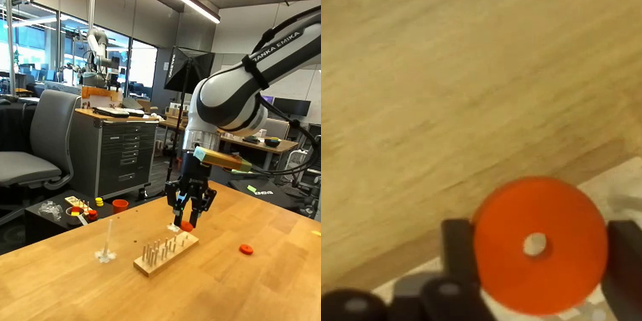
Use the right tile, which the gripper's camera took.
For this image, determine the depth of the stand @ (627, 179). Answer in a sentence.

The depth of the stand @ (627, 179) is 0.288 m.

For this image, determine the depth of the point at (614, 35). Answer in a sentence.

The depth of the point at (614, 35) is 0.298 m.

For this image, determine the depth of the point at (631, 131). Answer in a sentence.

The depth of the point at (631, 131) is 0.303 m.

For this image, determine the depth of the point at (404, 86). Answer in a sentence.

The depth of the point at (404, 86) is 0.271 m.

For this image, determine the depth of the point at (621, 244). Answer in a sentence.

The depth of the point at (621, 244) is 0.158 m.

For this image, determine the depth of the point at (515, 57). Answer in a sentence.

The depth of the point at (515, 57) is 0.285 m.

What distance separates the point at (382, 166) from the camera? Answer in a sentence.

The range from the camera to the point at (382, 166) is 0.270 m.

how far the point at (347, 314) from the stand @ (627, 179)
Answer in a sentence.

The point at (347, 314) and the stand @ (627, 179) are 0.199 m apart.

